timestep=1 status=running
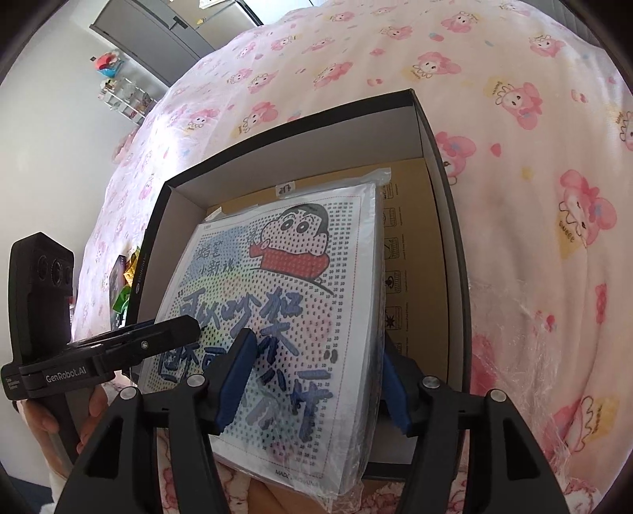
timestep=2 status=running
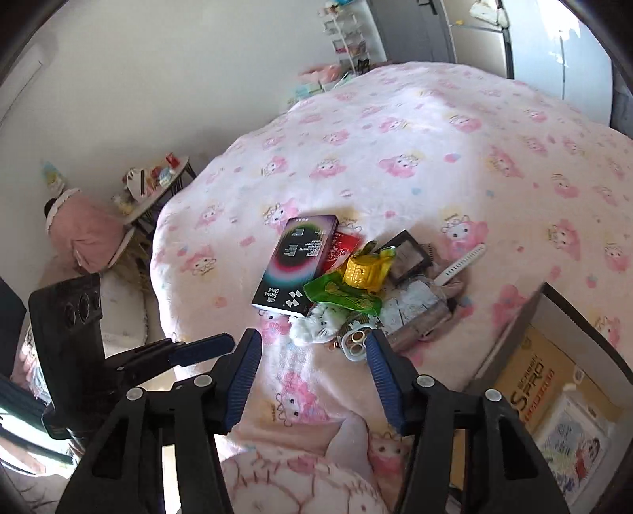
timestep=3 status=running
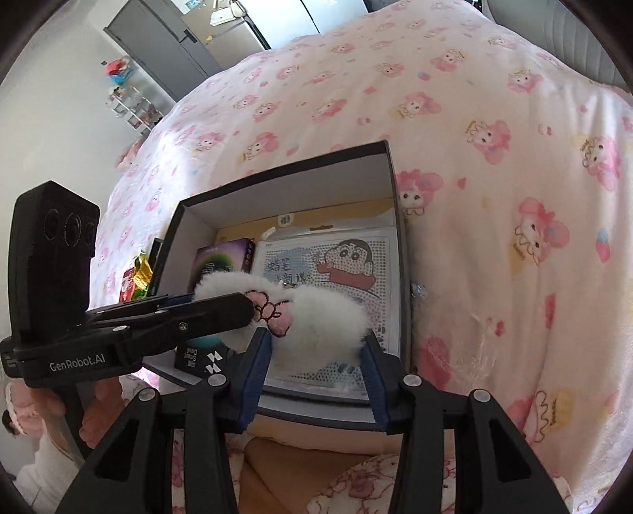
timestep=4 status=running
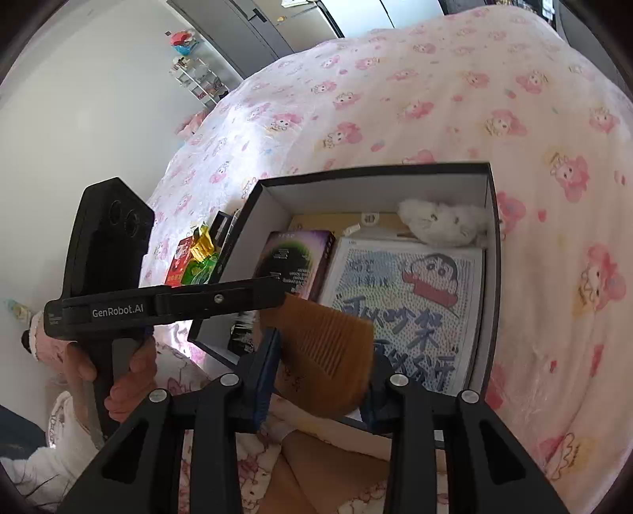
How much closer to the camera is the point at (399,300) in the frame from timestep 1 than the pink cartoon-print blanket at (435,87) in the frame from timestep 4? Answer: 0.188 metres
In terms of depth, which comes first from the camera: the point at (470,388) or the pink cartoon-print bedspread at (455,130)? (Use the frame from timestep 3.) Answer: the point at (470,388)
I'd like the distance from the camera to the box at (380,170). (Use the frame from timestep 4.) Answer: 0.234 metres
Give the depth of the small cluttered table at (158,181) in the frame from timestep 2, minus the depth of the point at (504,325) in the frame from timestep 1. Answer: 1.083 metres
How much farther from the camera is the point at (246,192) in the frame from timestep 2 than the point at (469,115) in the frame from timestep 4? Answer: 0.271 metres
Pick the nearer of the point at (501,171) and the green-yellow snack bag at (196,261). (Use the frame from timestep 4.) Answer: the point at (501,171)
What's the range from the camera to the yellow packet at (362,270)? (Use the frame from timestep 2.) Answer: 0.336 metres
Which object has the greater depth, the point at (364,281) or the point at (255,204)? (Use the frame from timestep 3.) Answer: the point at (255,204)
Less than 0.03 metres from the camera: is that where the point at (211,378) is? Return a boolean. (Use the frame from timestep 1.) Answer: false
